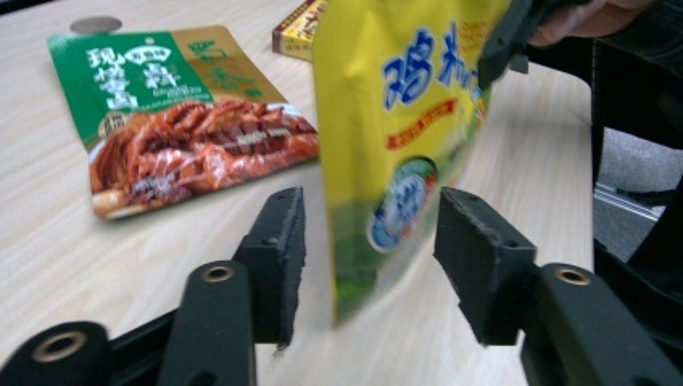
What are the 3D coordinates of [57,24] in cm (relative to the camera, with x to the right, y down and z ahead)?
(-30.3, -18.0, 37.0)

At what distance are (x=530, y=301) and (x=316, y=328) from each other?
0.133 meters

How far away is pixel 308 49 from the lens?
0.363 meters

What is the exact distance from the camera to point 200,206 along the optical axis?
9.04 inches

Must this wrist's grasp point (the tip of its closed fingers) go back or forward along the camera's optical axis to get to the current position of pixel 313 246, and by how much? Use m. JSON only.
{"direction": "forward", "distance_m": 0.105}

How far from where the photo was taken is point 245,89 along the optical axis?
0.317 metres

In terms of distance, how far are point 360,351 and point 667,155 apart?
5.898 feet

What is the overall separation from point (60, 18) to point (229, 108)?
261 mm

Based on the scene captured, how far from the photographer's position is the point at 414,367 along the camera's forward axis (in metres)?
0.177

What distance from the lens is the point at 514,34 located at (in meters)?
0.163

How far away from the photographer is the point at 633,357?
51 millimetres

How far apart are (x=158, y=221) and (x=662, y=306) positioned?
1.171ft

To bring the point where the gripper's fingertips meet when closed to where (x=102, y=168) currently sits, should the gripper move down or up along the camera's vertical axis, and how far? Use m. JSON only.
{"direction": "up", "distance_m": 0.025}

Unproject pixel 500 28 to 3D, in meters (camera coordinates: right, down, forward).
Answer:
(0.075, -0.079, 0.165)

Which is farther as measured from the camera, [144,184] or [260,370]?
[144,184]

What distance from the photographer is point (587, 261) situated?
234mm

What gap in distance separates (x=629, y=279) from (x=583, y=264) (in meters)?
0.079

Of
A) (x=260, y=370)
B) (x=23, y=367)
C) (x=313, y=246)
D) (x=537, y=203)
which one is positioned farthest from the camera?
(x=537, y=203)

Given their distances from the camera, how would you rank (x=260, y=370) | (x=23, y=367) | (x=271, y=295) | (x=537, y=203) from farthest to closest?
(x=537, y=203) → (x=260, y=370) → (x=271, y=295) → (x=23, y=367)

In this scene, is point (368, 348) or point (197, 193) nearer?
point (368, 348)

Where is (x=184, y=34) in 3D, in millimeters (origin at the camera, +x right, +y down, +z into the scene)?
(-164, -166, 363)

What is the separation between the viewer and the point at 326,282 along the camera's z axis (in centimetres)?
20.3

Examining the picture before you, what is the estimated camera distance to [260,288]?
7.4 cm

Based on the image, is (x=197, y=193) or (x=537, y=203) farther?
(x=537, y=203)

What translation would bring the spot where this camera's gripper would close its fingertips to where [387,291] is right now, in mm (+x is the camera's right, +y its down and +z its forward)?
(17, 50, 90)

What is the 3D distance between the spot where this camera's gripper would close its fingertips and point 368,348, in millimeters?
99

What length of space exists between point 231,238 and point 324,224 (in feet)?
0.195
